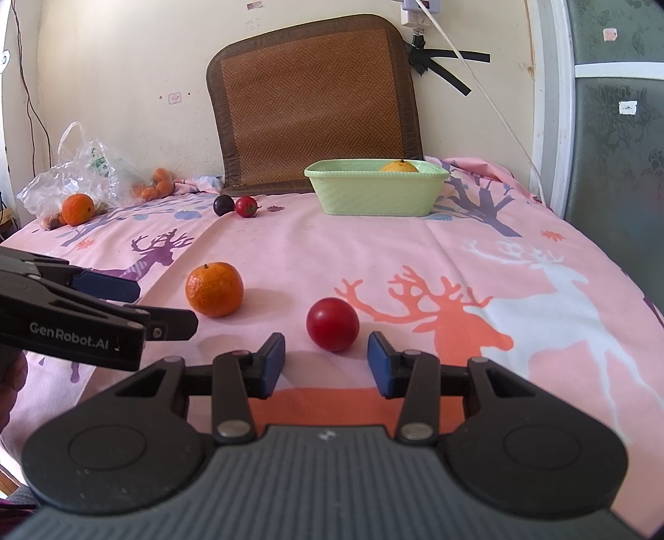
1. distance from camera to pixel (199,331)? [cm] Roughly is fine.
~18 cm.
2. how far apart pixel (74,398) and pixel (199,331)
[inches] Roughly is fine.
~4 in.
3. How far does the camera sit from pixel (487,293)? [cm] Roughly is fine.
~20 cm.
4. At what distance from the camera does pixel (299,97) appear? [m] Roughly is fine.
~0.51 m.
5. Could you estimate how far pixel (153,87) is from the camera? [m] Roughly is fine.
~0.53 m.
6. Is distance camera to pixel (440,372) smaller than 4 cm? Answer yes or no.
No.
